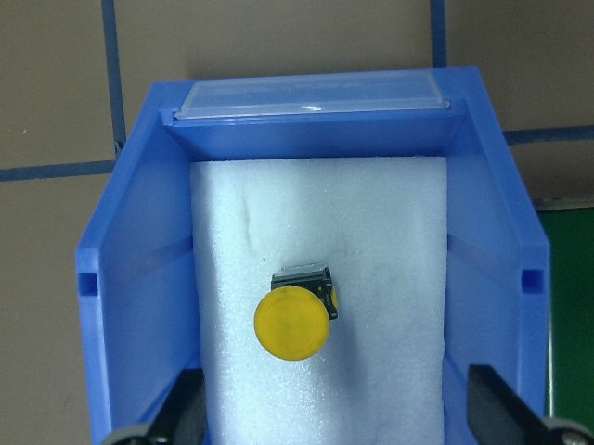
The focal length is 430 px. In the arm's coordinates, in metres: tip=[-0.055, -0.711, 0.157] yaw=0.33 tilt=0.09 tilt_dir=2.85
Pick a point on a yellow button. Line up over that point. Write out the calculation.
Yellow button: pixel (291, 322)
Going straight down, the gripper lands at: (333, 331)
Offset right in the picture ~ -0.021 m
Offset up in the picture ~ 0.006 m
Picture right, in the arm's axes = (cos(yaw), sin(yaw)) = (cos(0.33), sin(0.33)) = (0.946, 0.324)
Picture up, in the arm's axes = (-sin(yaw), cos(yaw)) = (-0.324, 0.946)
Move = offset right * picture right + offset up * picture up = -0.021 * (0.946, 0.324) + 0.006 * (-0.324, 0.946) = (-0.022, -0.001) m
Target = tip + move = (-0.055, -0.711) + (-0.022, -0.001) = (-0.077, -0.712) m
Distance to move = sqrt((-0.022)**2 + (-0.001)**2) = 0.022 m
Lined up before moving (within 0.02 m)? 0.022 >= 0.02, so no
